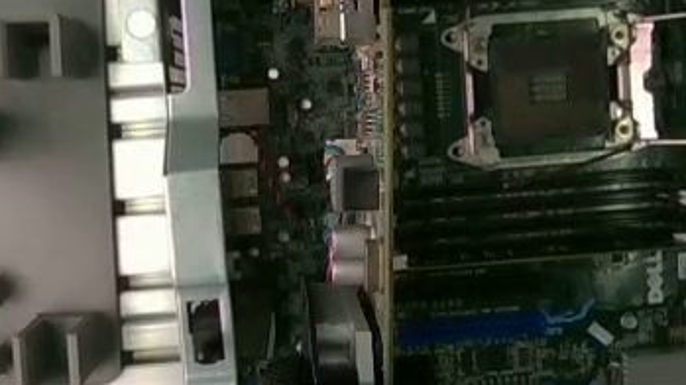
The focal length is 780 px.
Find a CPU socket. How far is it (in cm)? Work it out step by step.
Location: (545, 71)
Endpoints: (467, 92), (628, 83)
Apparent span = √((628 − 467)² + (92 − 83)²) = 161 px
Physical span ≈ 7.9 cm
Depth = focal length × physical span / apparent span = 780 × 7.9 / 161 = 38.3 cm
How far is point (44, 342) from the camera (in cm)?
38.0
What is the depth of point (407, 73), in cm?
37.7
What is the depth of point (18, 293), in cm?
39.9
